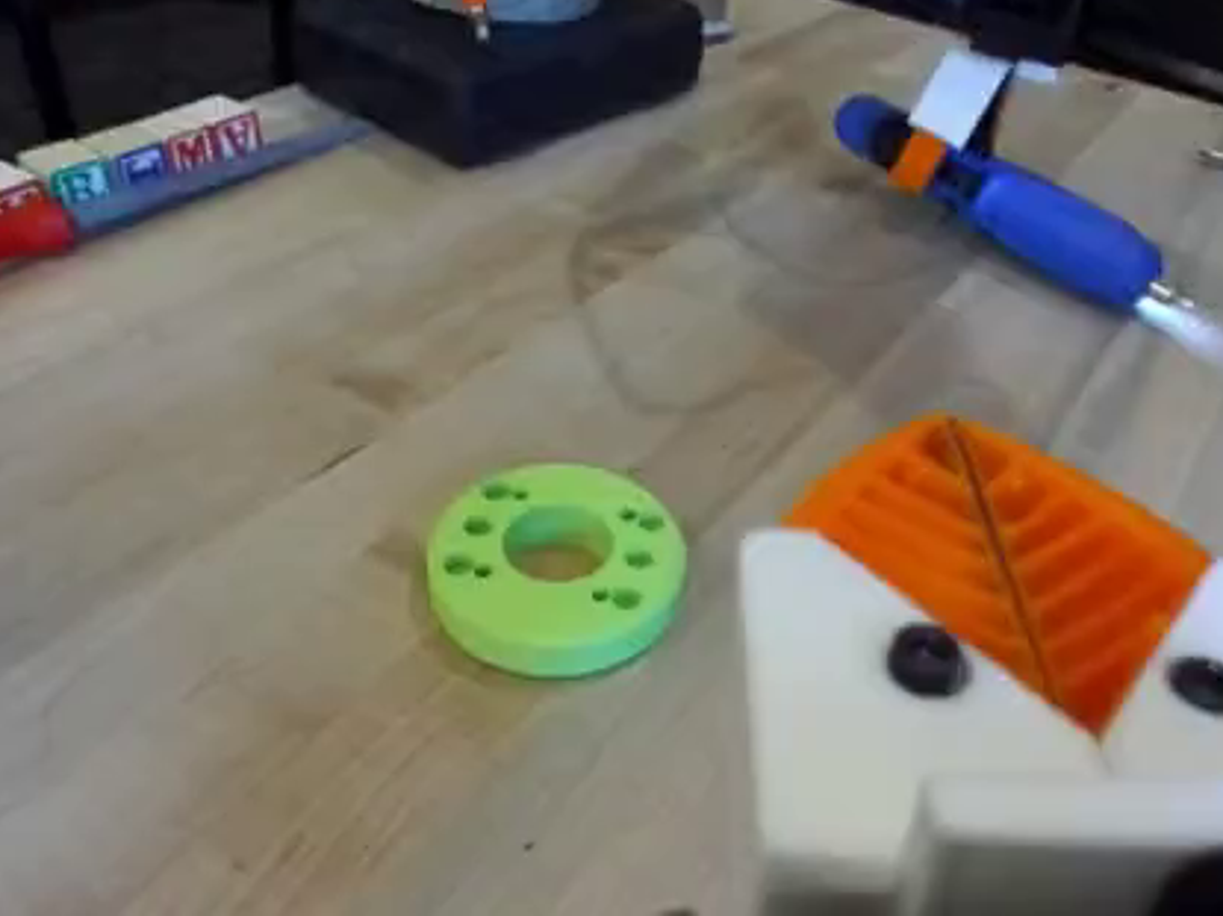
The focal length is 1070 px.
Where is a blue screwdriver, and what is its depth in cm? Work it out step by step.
Pixel: (1083, 242)
Opposite edges: (834, 124), (1182, 298)
Span in pixels = sqrt((1182 - 834)^2 + (298 - 124)^2) = 389 px
Physical span ≈ 21.8 cm
Distance from the camera = focal length * physical span / span in pixels = 1070 * 21.8 / 389 = 60.0 cm
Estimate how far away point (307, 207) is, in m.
0.587
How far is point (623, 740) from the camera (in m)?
0.333
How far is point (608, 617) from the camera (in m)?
0.347
